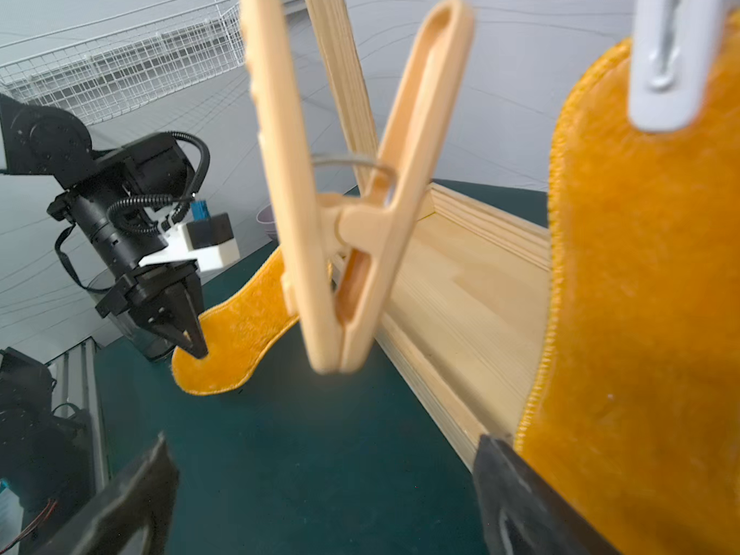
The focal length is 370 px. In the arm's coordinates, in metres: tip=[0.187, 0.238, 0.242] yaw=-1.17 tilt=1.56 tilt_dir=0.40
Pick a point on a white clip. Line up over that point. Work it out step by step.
White clip: pixel (672, 28)
Spot straight below the gripper: below the image
Gap right in the image ≈ 0.097 m
Gap up in the image ≈ 0.028 m
Image right, in the arm's axes = (cos(yaw), sin(yaw)) = (cos(-1.17), sin(-1.17)) = (0.390, -0.921)
Image up, in the arm's axes = (-sin(yaw), cos(yaw)) = (0.921, 0.390)
Move = gap right × image right + gap up × image up = 0.097 × (0.390, -0.921) + 0.028 × (0.921, 0.390) = (0.064, -0.078) m
New position = tip + move = (0.187, 0.238) + (0.064, -0.078) = (0.251, 0.160) m
Distance to move = √(0.064² + (-0.078)²) = 0.101 m
Lined up before the move (within 0.02 m)? 0.101 ≥ 0.02, so no
